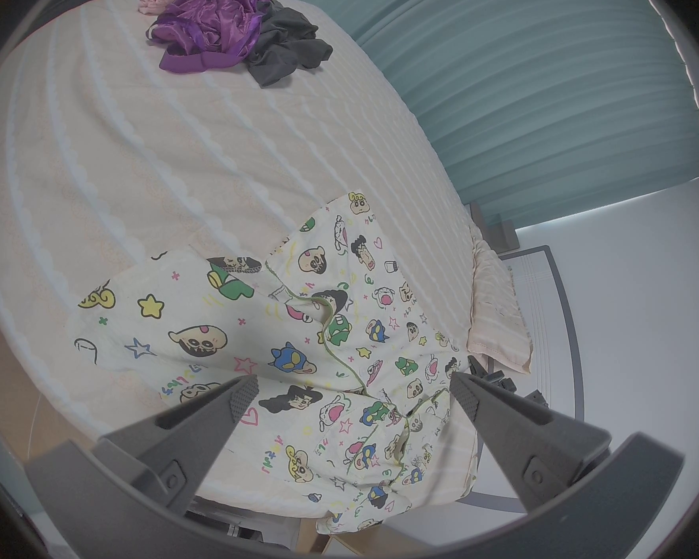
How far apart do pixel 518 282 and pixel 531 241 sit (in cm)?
44.4

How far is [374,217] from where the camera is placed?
1.256ft

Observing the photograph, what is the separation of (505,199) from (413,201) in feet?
4.303

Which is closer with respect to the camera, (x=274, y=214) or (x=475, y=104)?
(x=274, y=214)

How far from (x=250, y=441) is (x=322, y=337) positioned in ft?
0.478

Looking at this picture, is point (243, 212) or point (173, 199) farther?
point (243, 212)

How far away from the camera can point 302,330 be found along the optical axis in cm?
23.3

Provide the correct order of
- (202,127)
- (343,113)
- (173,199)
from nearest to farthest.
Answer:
(173,199), (202,127), (343,113)

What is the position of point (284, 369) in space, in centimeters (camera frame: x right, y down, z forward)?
(-7.1, 9.8, 20.7)

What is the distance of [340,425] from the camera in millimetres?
244

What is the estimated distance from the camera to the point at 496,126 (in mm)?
912

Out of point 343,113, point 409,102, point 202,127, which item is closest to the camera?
point 202,127

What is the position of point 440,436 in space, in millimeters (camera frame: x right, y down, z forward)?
(241, 422, 436)

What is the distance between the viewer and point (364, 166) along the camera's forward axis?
42.1 centimetres

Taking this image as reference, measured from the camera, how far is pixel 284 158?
0.275m

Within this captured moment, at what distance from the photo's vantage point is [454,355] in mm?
480

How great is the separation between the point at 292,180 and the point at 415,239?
35.1 cm

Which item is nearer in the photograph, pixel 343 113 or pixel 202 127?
pixel 202 127

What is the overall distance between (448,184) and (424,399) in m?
1.046

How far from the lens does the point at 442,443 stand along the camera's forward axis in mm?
444

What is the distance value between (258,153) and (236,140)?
1.42 inches

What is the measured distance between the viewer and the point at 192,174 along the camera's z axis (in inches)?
7.09

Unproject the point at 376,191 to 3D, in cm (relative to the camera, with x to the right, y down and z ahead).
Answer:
(5.9, -19.6, 43.1)
